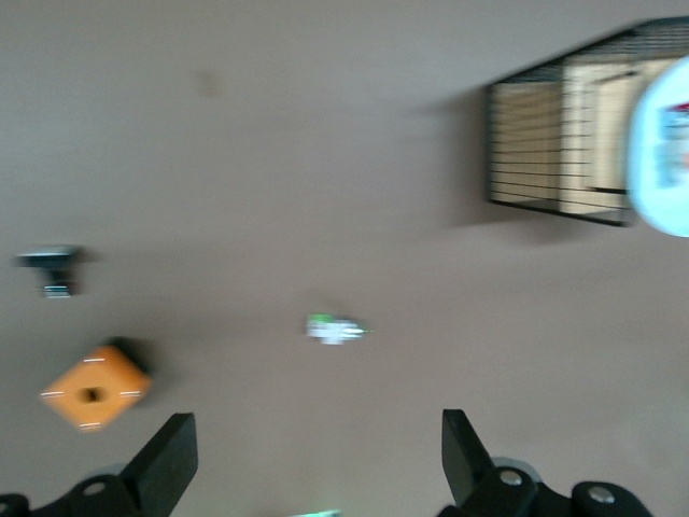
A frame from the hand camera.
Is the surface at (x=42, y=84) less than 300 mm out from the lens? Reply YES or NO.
NO

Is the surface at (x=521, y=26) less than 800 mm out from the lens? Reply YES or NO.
YES

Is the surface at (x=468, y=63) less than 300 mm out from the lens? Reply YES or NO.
NO

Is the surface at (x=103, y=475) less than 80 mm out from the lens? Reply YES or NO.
NO

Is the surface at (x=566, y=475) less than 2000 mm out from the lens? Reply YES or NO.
YES

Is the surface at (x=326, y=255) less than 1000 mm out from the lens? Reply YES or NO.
YES

